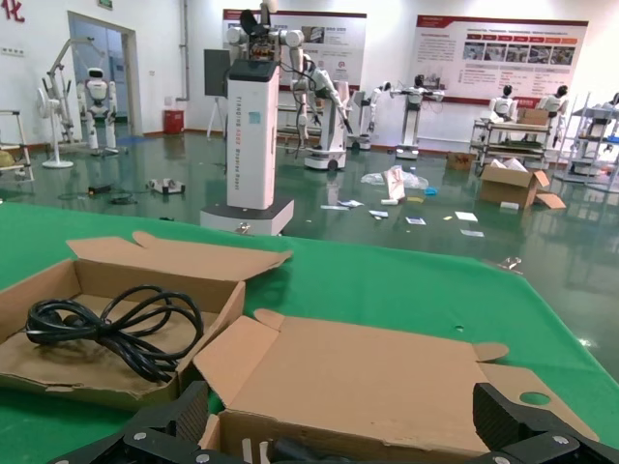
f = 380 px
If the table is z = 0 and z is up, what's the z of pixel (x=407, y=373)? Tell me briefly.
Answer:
It's 2.0 centimeters up.
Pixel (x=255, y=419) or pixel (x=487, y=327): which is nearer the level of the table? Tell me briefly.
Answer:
Pixel (x=487, y=327) is lower.
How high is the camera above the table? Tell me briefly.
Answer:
The camera is at 28.3 centimeters.
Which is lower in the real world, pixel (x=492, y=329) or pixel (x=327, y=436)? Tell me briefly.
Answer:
It's pixel (x=492, y=329).
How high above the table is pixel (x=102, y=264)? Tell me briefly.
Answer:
It's 4.7 centimeters up.
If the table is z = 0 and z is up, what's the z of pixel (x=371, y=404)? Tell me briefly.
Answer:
It's 3.5 centimeters up.
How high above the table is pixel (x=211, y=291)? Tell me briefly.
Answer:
Its height is 3.0 centimeters.
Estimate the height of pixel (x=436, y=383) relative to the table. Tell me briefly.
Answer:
It's 2.1 centimeters up.
